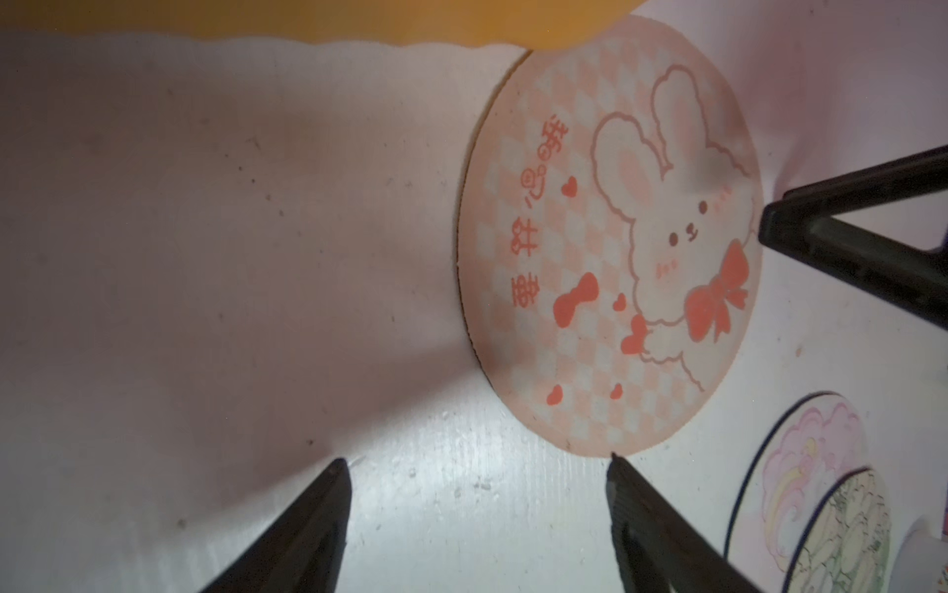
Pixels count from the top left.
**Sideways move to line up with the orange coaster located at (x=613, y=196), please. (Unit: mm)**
Right by 59 millimetres.

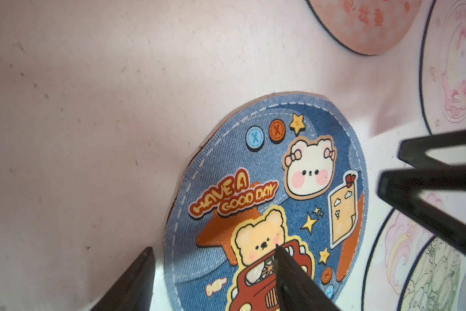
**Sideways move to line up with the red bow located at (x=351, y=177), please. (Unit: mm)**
Right by 117 millimetres.

